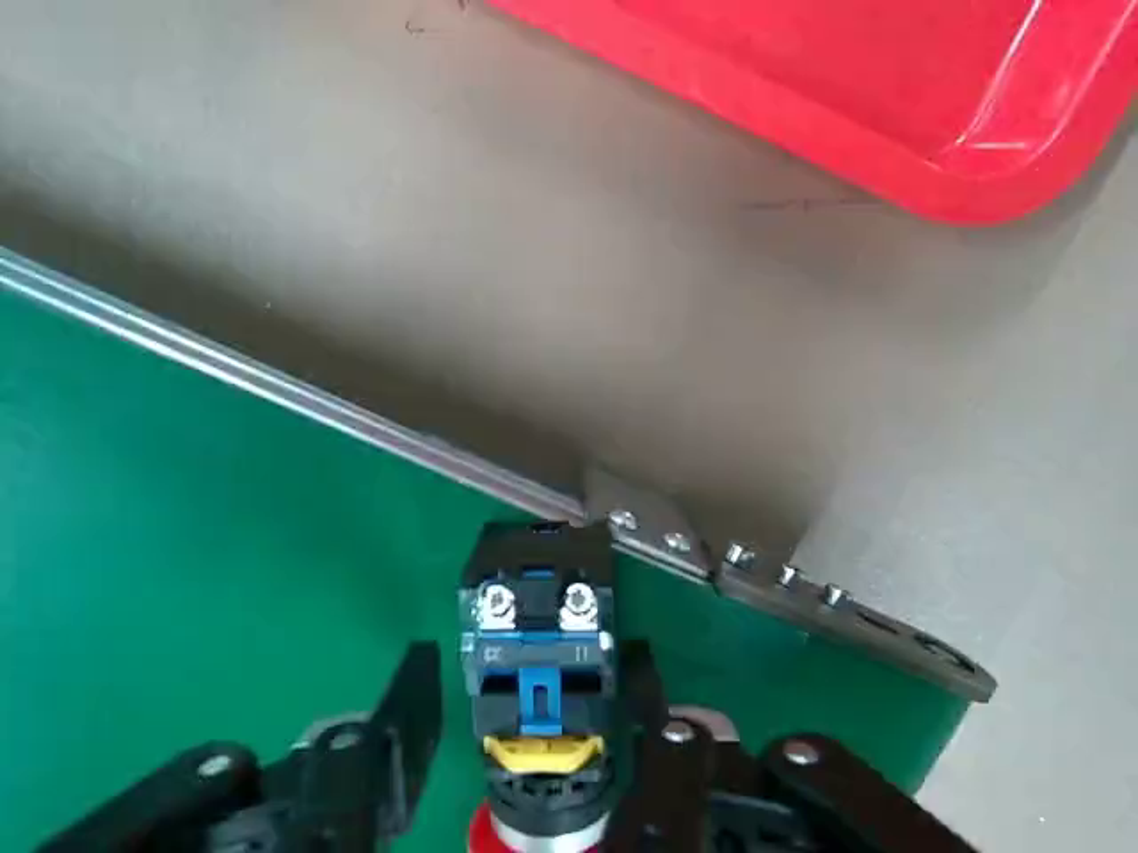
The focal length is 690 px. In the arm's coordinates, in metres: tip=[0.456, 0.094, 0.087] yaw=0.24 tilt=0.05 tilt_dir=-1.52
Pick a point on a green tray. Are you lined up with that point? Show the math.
Green tray: pixel (223, 567)
Spot straight below the gripper: (533, 670)
Error right in the image ≈ -0.076 m
Error up in the image ≈ 0.020 m
Image right, in the arm's axes = (cos(yaw), sin(yaw)) = (cos(0.24), sin(0.24)) = (0.971, 0.238)
Image up, in the arm's axes = (-sin(yaw), cos(yaw)) = (-0.238, 0.971)
Move = error right × image right + error up × image up = -0.076 × (0.971, 0.238) + 0.020 × (-0.238, 0.971) = (-0.079, 0.001) m
Goal = tip + move = (0.456, 0.094) + (-0.079, 0.001) = (0.377, 0.095) m
Length of the move = √((-0.079)² + 0.001²) = 0.079 m
Lined up (within 0.02 m)? 0.079 ≥ 0.02, so no
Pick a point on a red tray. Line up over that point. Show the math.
Red tray: pixel (966, 111)
Spot straight below the gripper: (533, 670)
Error right in the image ≈ 0.128 m
Error up in the image ≈ 0.141 m
Image right, in the arm's axes = (cos(yaw), sin(yaw)) = (cos(0.24), sin(0.24)) = (0.971, 0.238)
Image up, in the arm's axes = (-sin(yaw), cos(yaw)) = (-0.238, 0.971)
Move = error right × image right + error up × image up = 0.128 × (0.971, 0.238) + 0.141 × (-0.238, 0.971) = (0.091, 0.167) m
Goal = tip + move = (0.456, 0.094) + (0.091, 0.167) = (0.547, 0.261) m
Length of the move = √(0.091² + 0.167²) = 0.190 m
Lined up before moving (within 0.02 m)? 0.190 ≥ 0.02, so no
